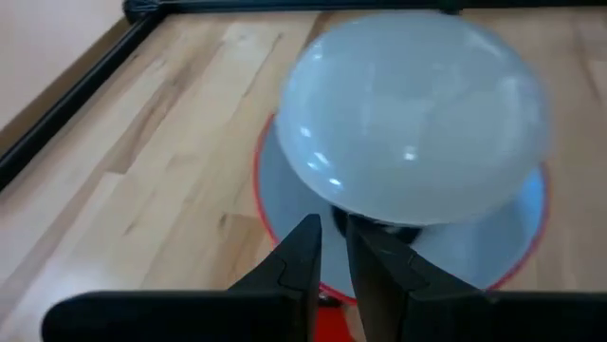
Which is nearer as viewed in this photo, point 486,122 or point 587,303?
point 587,303

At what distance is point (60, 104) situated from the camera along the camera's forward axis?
420 millimetres

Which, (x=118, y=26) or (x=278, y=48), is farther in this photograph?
(x=118, y=26)

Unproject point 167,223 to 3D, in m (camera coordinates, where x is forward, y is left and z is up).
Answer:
(0.295, 0.134, -0.048)

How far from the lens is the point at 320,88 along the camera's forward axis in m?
0.108

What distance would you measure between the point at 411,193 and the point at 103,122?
0.442 metres

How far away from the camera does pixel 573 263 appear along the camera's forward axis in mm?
217

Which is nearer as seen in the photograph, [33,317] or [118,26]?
[33,317]

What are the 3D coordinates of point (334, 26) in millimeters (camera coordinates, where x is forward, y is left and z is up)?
(443, -41, 214)

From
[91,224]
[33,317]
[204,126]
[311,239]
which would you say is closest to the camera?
[311,239]

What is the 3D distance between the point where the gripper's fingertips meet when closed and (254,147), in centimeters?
23.7

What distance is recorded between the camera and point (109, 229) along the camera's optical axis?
11.91 inches

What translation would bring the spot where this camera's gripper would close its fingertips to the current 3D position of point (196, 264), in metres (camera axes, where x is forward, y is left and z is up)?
(0.156, 0.105, -0.059)

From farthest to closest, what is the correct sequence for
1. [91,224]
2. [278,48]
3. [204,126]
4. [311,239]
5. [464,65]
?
1. [278,48]
2. [204,126]
3. [91,224]
4. [464,65]
5. [311,239]

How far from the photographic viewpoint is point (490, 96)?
0.097 m

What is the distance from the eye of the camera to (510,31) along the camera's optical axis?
1.225ft

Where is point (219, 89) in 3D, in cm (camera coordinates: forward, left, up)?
(40.2, 11.3, 11.0)

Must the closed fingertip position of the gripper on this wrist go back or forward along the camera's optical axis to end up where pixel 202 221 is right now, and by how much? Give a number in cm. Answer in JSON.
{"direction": "forward", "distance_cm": 18.0}

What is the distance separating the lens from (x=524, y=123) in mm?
93

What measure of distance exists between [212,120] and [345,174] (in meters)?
0.308

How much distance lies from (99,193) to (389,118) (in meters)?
0.347

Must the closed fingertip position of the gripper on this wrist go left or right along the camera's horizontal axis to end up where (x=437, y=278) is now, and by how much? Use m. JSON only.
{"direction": "right", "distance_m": 0.017}

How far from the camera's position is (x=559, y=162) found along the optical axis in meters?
0.264

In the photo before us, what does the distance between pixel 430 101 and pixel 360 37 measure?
36mm

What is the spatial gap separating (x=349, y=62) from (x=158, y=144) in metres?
0.315

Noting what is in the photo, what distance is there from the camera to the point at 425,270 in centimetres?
6.6

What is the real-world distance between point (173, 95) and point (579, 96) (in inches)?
18.30
